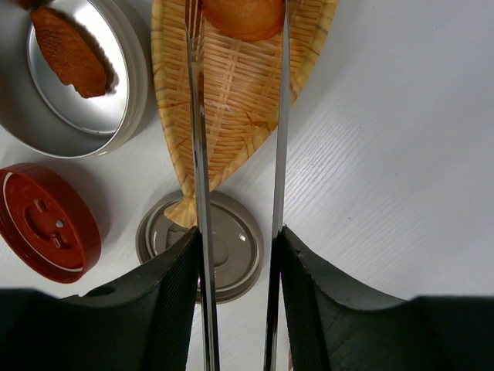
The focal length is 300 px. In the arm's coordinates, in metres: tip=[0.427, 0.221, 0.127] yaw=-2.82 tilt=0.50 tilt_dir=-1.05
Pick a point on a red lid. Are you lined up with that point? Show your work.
Red lid: pixel (49, 226)
Spot straight below the gripper: (255, 163)
Offset right in the picture ≈ -0.192 m
Offset up in the picture ≈ -0.066 m
Picture right, in the arm's axes = (cos(yaw), sin(yaw)) = (cos(-2.82), sin(-2.82)) = (-0.949, -0.316)
Picture up, in the arm's axes = (-sin(yaw), cos(yaw)) = (0.316, -0.949)
Move = offset right × picture right + offset up × picture up = -0.192 × (-0.949, -0.316) + (-0.066) × (0.316, -0.949) = (0.161, 0.123) m
Goal = tip + move = (0.427, 0.221) + (0.161, 0.123) = (0.588, 0.344) m
Length of the move = √(0.161² + 0.123²) = 0.203 m
Lined up (within 0.02 m)? 0.203 ≥ 0.02, so no
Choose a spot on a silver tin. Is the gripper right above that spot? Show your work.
Silver tin: pixel (237, 237)
Spot straight below the gripper: (255, 163)
Offset right in the picture ≈ -0.014 m
Offset up in the picture ≈ -0.067 m
Picture right, in the arm's axes = (cos(yaw), sin(yaw)) = (cos(-2.82), sin(-2.82)) = (-0.949, -0.316)
Picture up, in the arm's axes = (-sin(yaw), cos(yaw)) = (0.316, -0.949)
Move = offset right × picture right + offset up × picture up = -0.014 × (-0.949, -0.316) + (-0.067) × (0.316, -0.949) = (-0.008, 0.068) m
Goal = tip + move = (0.427, 0.221) + (-0.008, 0.068) = (0.419, 0.289) m
Length of the move = √((-0.008)² + 0.068²) = 0.068 m
Lined up (within 0.02 m)? 0.068 ≥ 0.02, so no
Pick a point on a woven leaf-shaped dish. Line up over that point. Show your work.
Woven leaf-shaped dish: pixel (242, 71)
Spot straight below the gripper: (255, 163)
Offset right in the picture ≈ -0.010 m
Offset up in the picture ≈ 0.071 m
Picture right, in the arm's axes = (cos(yaw), sin(yaw)) = (cos(-2.82), sin(-2.82)) = (-0.949, -0.316)
Picture up, in the arm's axes = (-sin(yaw), cos(yaw)) = (0.316, -0.949)
Move = offset right × picture right + offset up × picture up = -0.010 × (-0.949, -0.316) + 0.071 × (0.316, -0.949) = (0.032, -0.064) m
Goal = tip + move = (0.427, 0.221) + (0.032, -0.064) = (0.459, 0.157) m
Length of the move = √(0.032² + (-0.064)²) = 0.072 m
Lined up before moving (within 0.02 m)? 0.072 ≥ 0.02, so no
